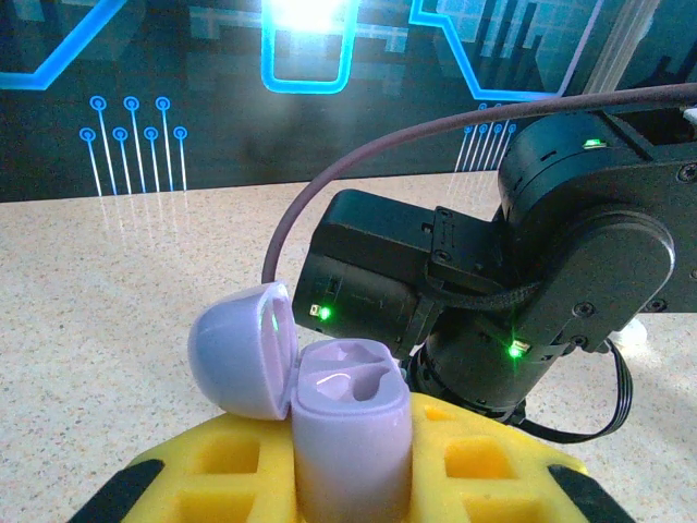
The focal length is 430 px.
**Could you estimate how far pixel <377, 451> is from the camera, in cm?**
6 centimeters

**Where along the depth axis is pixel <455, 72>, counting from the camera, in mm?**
701 millimeters

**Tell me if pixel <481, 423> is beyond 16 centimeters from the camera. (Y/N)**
N

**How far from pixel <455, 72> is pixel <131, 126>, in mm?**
506 millimeters

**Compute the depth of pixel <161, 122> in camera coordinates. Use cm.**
56 centimeters

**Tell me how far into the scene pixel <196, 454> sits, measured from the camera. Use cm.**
6 centimeters

